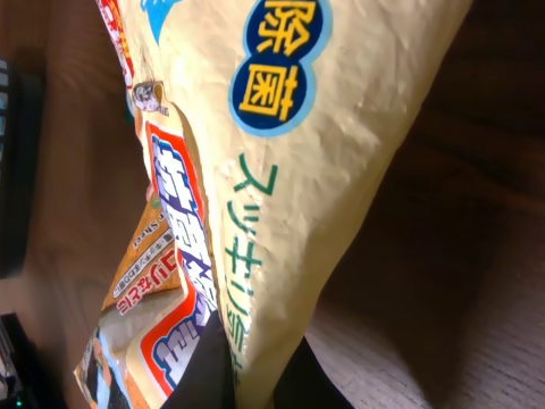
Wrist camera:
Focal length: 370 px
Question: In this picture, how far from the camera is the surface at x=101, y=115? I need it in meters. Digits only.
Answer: 0.371

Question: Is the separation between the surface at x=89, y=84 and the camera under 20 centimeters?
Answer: No

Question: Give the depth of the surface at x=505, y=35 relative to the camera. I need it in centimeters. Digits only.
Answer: 14.6

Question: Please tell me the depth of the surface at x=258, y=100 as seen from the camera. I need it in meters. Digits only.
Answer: 0.073

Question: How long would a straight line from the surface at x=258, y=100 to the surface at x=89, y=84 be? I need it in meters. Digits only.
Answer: 0.395

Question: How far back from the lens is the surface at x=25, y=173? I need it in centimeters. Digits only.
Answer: 50.6

